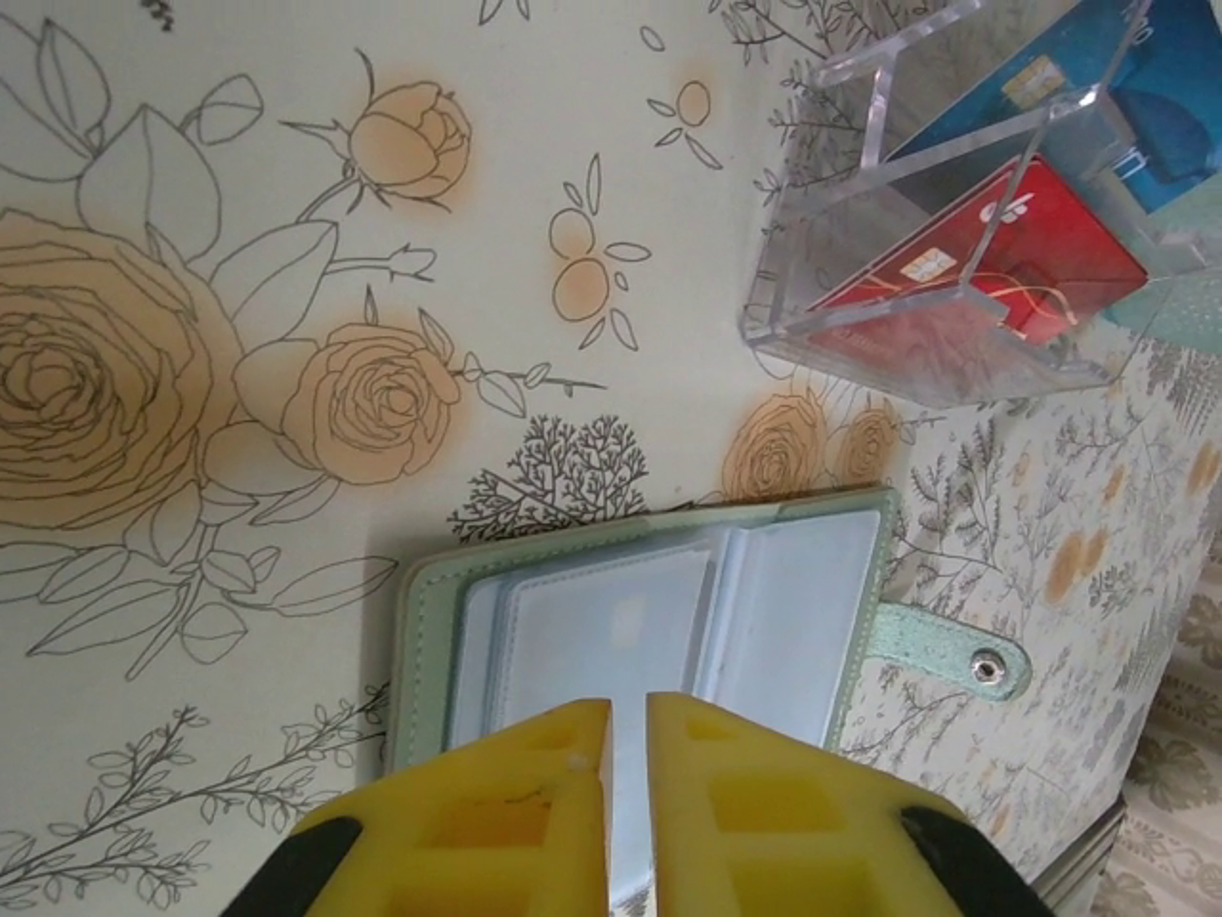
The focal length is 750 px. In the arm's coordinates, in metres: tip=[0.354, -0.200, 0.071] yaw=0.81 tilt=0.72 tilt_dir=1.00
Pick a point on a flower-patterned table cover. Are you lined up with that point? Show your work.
Flower-patterned table cover: at (375, 281)
Going straight down, the gripper lands at: (450, 597)
Gap right in the image: about -0.004 m
Gap up in the image: about 0.053 m
Image right, in the arm's axes = (cos(yaw), sin(yaw)) = (cos(0.81), sin(0.81)) = (0.689, 0.724)
Image up, in the arm's axes = (-sin(yaw), cos(yaw)) = (-0.724, 0.689)
Move = gap right * image right + gap up * image up = -0.004 * (0.689, 0.724) + 0.053 * (-0.724, 0.689) = (-0.041, 0.034) m
Goal = tip + move = (0.354, -0.200) + (-0.041, 0.034) = (0.313, -0.166) m
Length of the move = sqrt((-0.041)^2 + 0.034^2) = 0.053 m
Lined up (within 0.02 m)? 0.053 >= 0.02, so no
